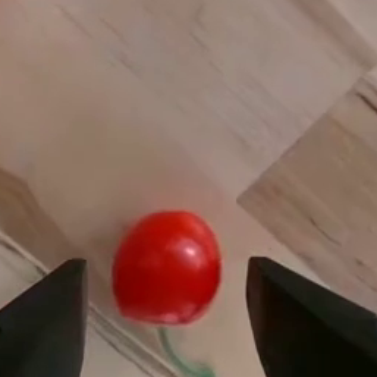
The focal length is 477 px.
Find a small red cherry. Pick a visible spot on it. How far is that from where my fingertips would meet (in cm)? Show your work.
Where the fingertips would meet: pixel (174, 277), depth ≈ 10.9 cm
Small red cherry: pixel (166, 267), depth ≈ 10.0 cm
Ahead = object depth - fingertip depth = 10.0 - 10.9 = -0.9 cm
Right of the fingertips ≈ -0.3 cm
Down from the fingertips ≈ -0.4 cm
Total distance = sqrt(ahead^2 + right^2 + down^2) = sqrt((-0.9)^2 + (-0.3)^2 + (-0.4)^2) = 1.0 cm
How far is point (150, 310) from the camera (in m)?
0.103
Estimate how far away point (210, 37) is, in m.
0.101
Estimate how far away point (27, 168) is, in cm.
11.0
